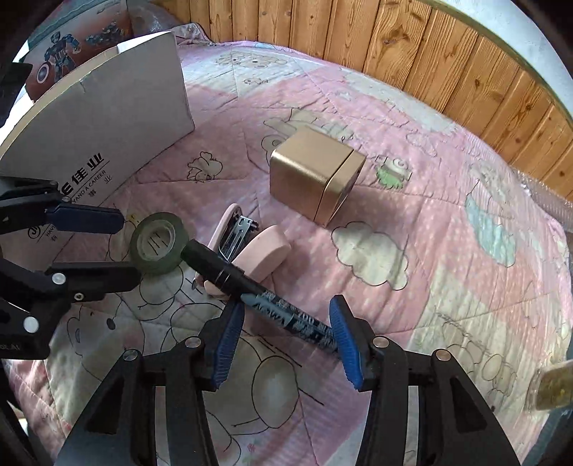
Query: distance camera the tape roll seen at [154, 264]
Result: Approximately 13.3cm.
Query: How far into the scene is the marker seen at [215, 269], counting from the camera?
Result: Approximately 10.3cm.
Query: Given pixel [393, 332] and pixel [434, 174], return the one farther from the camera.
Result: Pixel [434, 174].
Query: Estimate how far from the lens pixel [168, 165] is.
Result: Approximately 18.4cm.
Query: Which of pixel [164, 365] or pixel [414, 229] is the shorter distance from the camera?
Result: Pixel [164, 365].
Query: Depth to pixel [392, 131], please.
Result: Approximately 23.1cm.
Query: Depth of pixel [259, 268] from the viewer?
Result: Approximately 12.6cm.
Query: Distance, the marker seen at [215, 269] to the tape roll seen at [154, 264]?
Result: Approximately 6.5cm.
